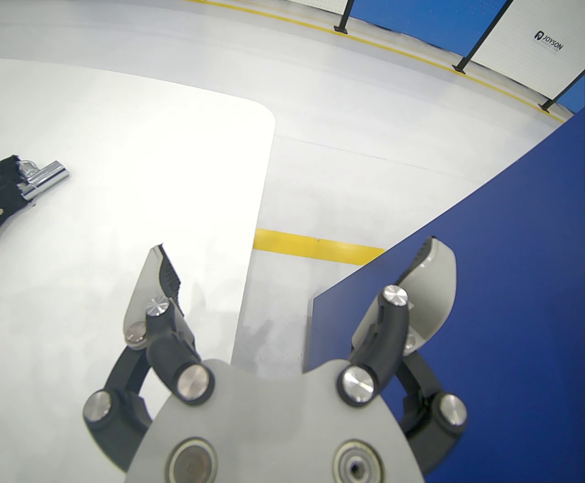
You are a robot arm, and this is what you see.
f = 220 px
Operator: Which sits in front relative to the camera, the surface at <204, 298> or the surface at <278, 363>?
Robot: surface at <204, 298>
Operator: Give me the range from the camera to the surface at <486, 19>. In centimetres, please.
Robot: 183.9
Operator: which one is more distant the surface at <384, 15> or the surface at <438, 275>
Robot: surface at <384, 15>
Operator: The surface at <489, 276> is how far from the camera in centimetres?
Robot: 18.3
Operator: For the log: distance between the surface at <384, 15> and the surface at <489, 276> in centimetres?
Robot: 297.5
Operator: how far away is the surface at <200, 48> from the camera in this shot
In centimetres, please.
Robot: 157.4
